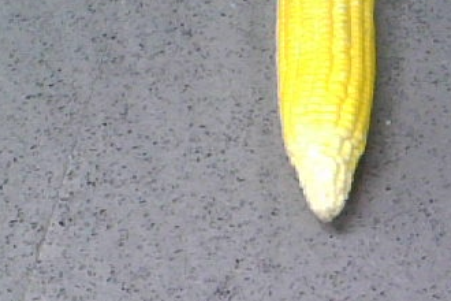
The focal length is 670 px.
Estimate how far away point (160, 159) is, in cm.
32.9
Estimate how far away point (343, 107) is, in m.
0.293
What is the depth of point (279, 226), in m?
0.308
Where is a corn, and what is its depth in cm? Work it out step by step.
Position in the image: (325, 37)
Edges: (278, 80), (373, 80)
Size in the image = 373 - 278 = 95 px
Physical size: about 4.4 cm
Distance from the camera = focal length * physical size / size in the image = 670 * 4.4 / 95 = 31.0 cm
